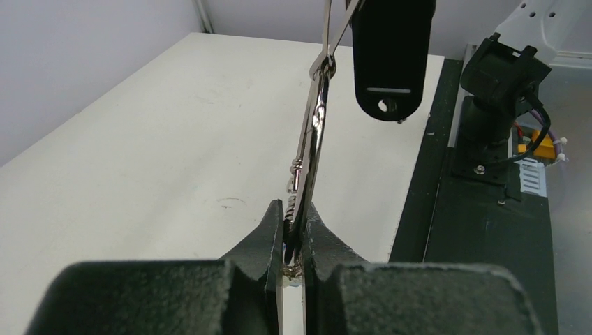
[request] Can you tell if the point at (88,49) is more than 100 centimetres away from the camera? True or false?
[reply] False
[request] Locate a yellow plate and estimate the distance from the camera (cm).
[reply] Not in view
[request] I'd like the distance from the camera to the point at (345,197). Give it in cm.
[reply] 42.1 centimetres
